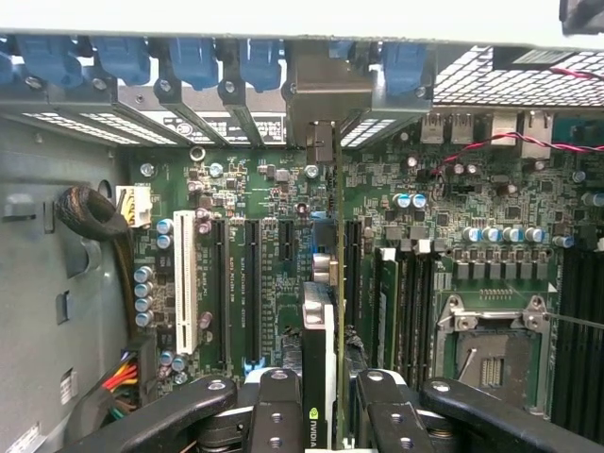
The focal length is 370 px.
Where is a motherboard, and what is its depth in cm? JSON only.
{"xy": [454, 243], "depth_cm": 23.5}
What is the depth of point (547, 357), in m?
0.245
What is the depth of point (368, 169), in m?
0.229
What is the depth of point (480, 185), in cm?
23.2
